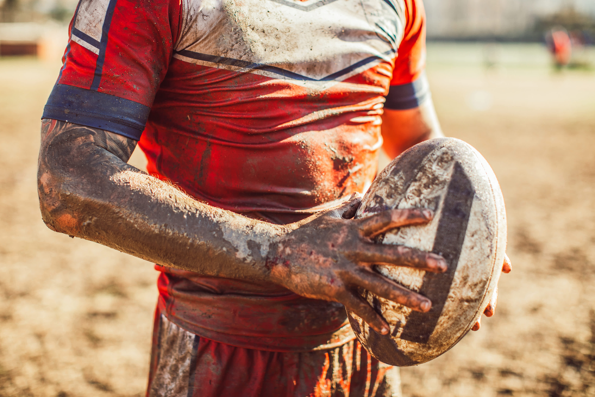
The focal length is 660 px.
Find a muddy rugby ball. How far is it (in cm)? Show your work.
Location: (444, 236)
Endpoints: (415, 363), (456, 140)
Span in pixels = √((456 - 415)² + (363 - 140)²) = 227 px
Actual span ≈ 27.0 cm
Depth = focal length · actual span / span in pixels = 660 · 27.0 / 227 = 78.5 cm
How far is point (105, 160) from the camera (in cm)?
72.7
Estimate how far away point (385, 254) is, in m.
0.69
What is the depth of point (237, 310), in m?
0.87
